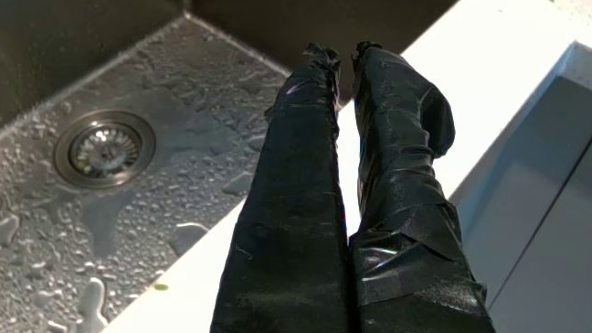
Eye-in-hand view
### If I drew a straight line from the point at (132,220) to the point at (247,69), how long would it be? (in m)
I'd say 0.246 metres.

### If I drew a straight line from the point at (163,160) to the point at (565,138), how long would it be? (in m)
I'd say 0.406 metres.

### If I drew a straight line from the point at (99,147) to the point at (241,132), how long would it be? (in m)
I'd say 0.160 metres.

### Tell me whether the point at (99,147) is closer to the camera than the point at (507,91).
no

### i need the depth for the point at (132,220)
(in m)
Around 0.610 metres.

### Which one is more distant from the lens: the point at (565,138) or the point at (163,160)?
The point at (163,160) sits farther back.

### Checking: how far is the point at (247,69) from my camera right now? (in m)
It's roughly 0.748 metres from the lens.

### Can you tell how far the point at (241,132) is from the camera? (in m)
Looks like 0.685 metres.

